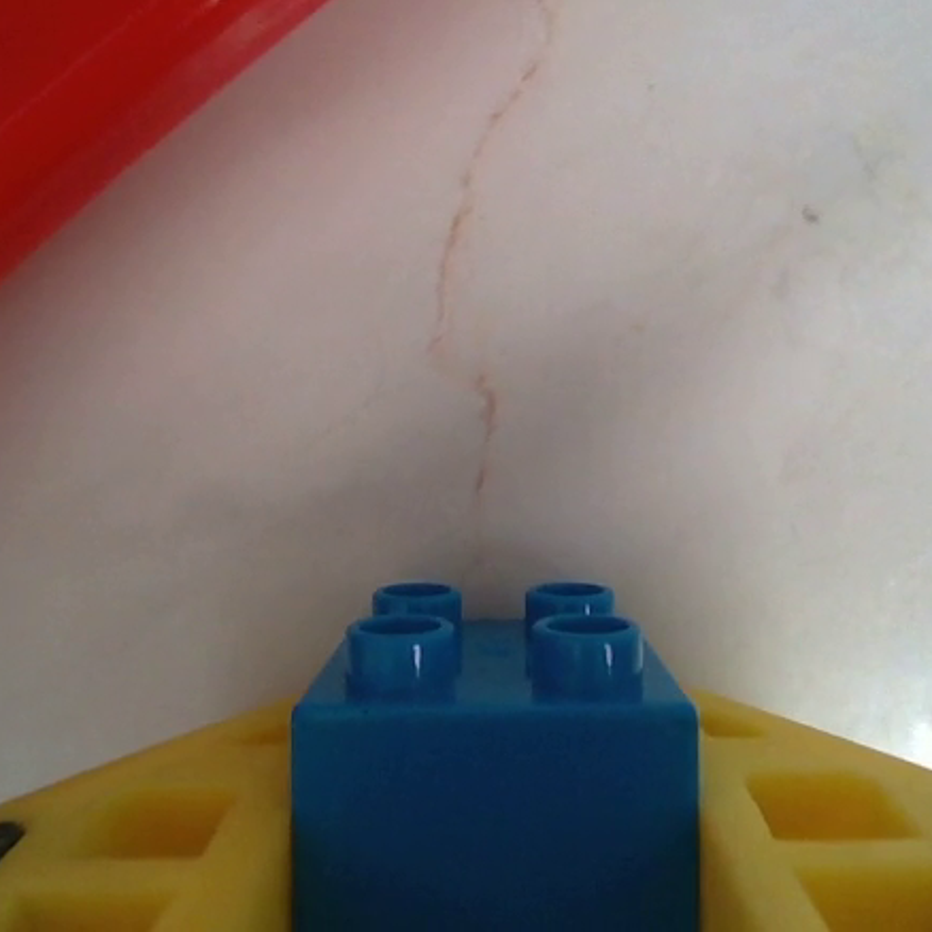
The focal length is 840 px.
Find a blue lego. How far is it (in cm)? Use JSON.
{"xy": [494, 773], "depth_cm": 6.6}
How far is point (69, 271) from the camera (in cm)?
9.7
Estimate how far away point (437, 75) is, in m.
0.097
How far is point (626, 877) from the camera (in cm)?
6.6
